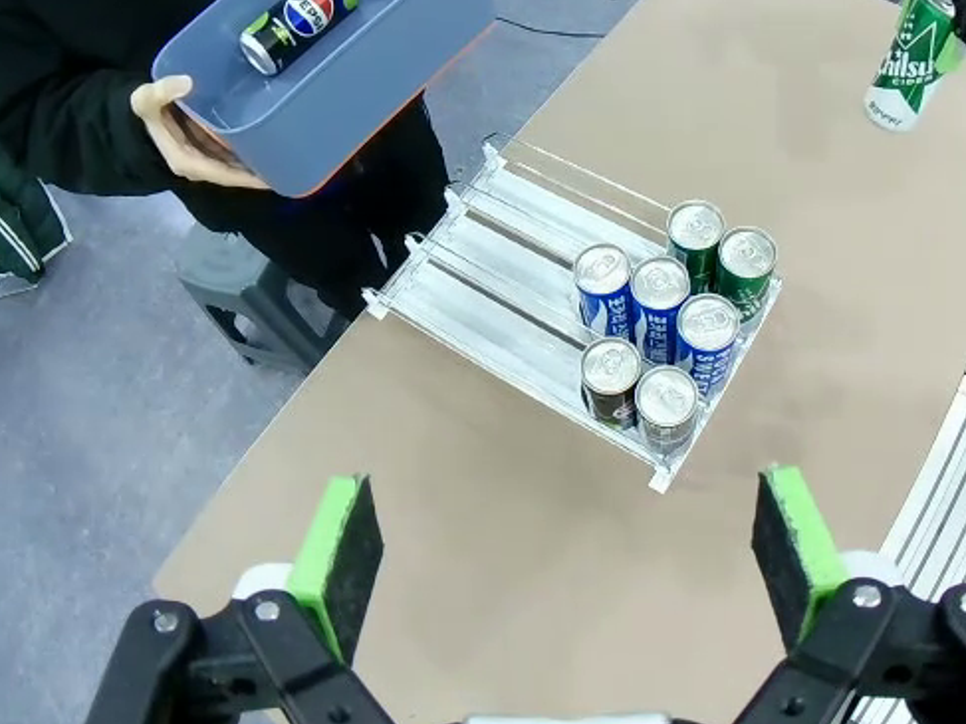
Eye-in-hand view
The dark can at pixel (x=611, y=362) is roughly 4.6 cm across.
